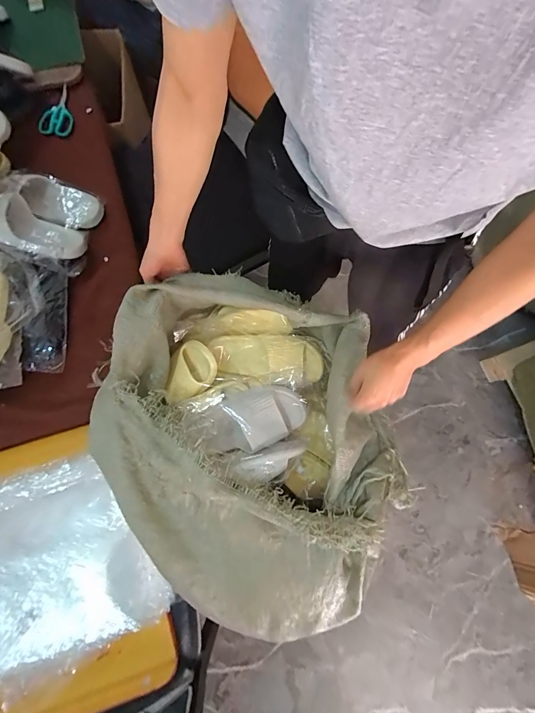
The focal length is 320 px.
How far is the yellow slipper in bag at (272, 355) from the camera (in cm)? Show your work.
Opposite edges: (209, 350), (323, 360)
True size ≈ 23.4 cm
Size in pixels = √((323 − 209)² + (360 − 350)²) = 114 px
Depth = focal length × true size ÷ size in pixels = 320 × 23.4 ÷ 114 = 65.7 cm
